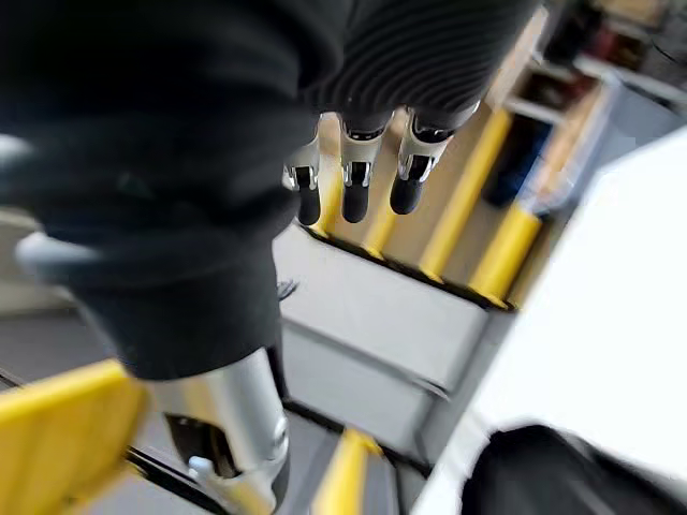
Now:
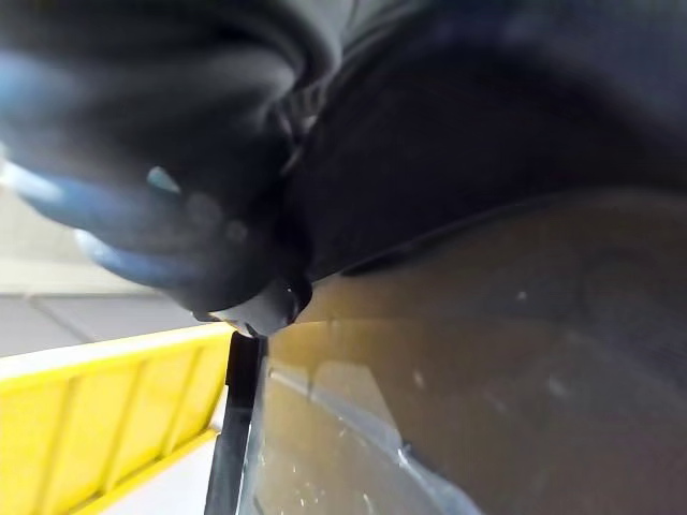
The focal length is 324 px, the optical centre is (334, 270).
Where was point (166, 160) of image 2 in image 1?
on the gripper
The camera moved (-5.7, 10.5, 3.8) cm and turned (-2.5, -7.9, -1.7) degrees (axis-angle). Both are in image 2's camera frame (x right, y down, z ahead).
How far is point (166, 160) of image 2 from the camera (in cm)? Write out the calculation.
Same point in image 1: it moves with the camera, so can't triangulate
Depth by eye ≈ 6.1 cm
